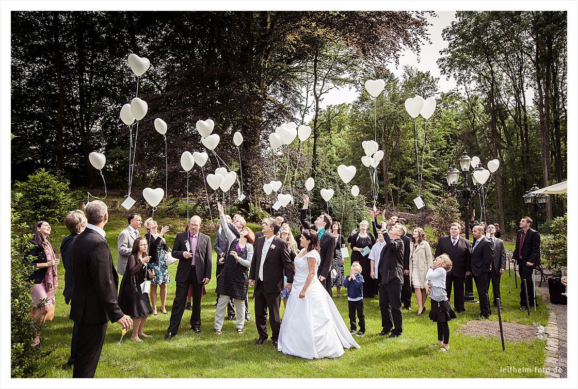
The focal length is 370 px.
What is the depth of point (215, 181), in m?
6.53
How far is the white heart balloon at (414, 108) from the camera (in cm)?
577.0
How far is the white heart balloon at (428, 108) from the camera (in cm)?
567.6
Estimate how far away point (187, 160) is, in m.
6.32
